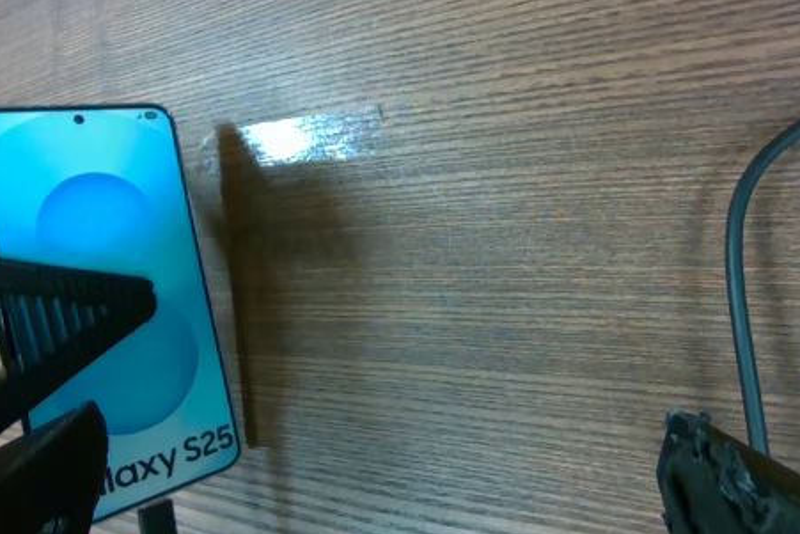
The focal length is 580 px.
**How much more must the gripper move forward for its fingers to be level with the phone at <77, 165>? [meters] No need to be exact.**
0.12

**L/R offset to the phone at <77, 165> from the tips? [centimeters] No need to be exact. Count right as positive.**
-11

